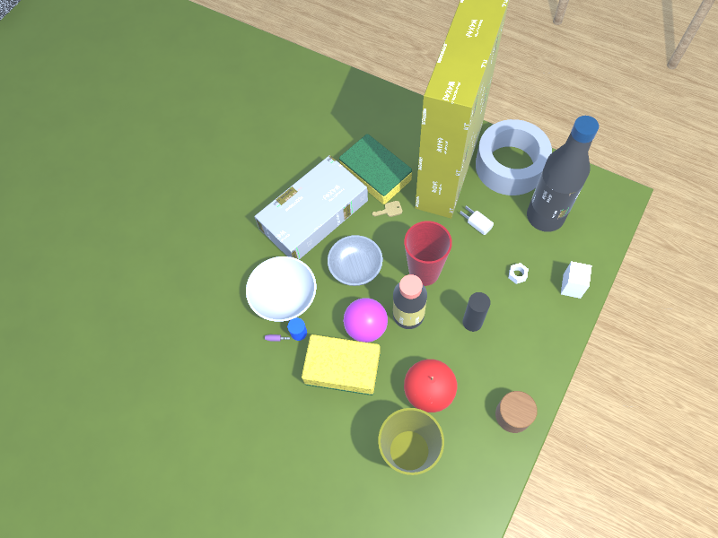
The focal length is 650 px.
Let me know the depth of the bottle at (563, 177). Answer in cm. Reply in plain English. The scene depth at the bottle at (563, 177) is 87.9 cm.
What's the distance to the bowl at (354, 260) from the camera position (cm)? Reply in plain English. The scene depth at the bowl at (354, 260) is 99.9 cm.
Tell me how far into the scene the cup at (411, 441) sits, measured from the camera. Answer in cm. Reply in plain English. The camera sees the cup at (411, 441) at a depth of 88.2 cm.
